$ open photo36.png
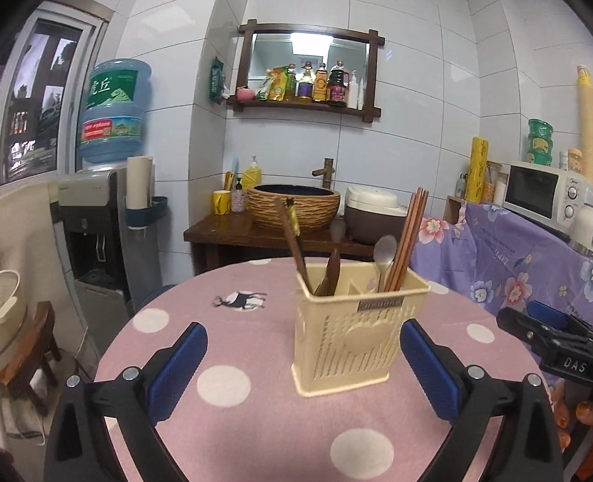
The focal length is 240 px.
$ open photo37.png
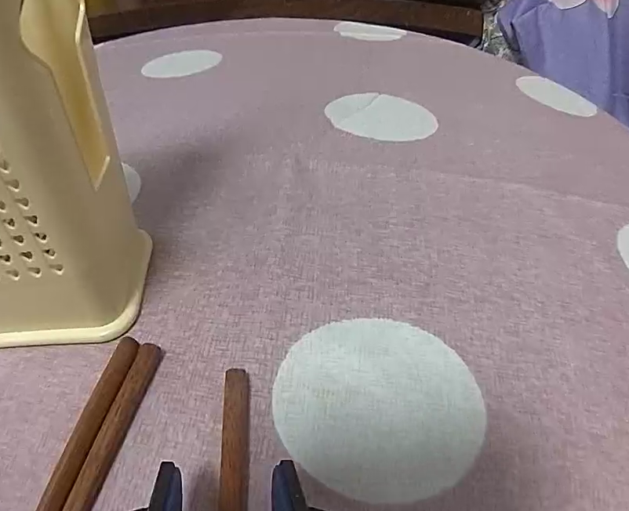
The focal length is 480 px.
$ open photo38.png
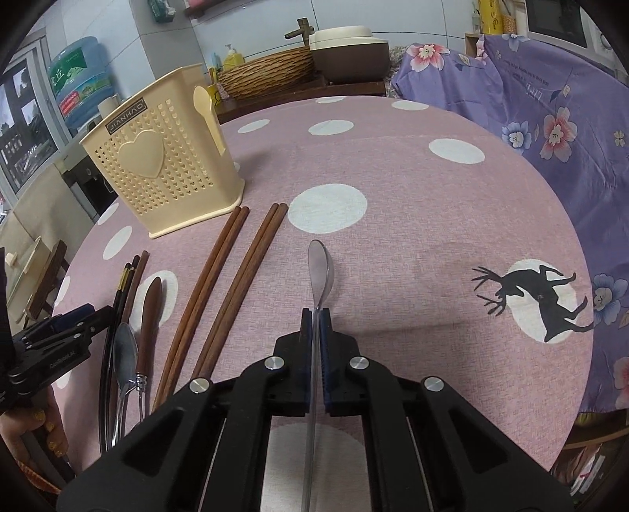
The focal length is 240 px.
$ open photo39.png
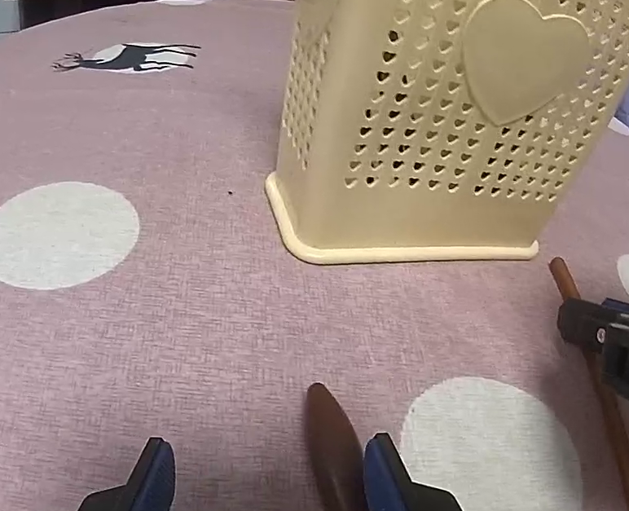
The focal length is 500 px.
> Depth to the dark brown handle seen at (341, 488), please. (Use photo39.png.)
12.7 cm
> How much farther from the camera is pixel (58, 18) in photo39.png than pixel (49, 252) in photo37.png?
52.4 cm
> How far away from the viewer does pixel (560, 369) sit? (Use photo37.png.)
15.8 cm
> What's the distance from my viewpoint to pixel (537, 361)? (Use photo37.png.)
16.1 cm
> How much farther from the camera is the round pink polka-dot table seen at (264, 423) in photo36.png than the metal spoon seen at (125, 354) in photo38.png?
8.1 cm
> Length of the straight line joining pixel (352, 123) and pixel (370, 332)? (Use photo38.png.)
32.4 cm
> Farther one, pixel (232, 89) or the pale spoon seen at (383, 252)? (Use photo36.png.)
Pixel (232, 89)
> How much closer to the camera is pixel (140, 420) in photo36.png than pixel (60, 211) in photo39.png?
15.3 cm
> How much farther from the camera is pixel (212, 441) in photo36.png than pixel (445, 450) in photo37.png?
4.2 cm
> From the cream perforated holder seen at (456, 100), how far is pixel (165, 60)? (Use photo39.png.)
25.0 cm
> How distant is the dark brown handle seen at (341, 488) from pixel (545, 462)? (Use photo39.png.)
7.8 cm
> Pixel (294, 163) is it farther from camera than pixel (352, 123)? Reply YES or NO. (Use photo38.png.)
NO
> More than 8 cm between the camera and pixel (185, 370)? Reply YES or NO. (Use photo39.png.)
YES
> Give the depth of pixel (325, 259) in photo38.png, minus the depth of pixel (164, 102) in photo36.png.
-55.6 cm
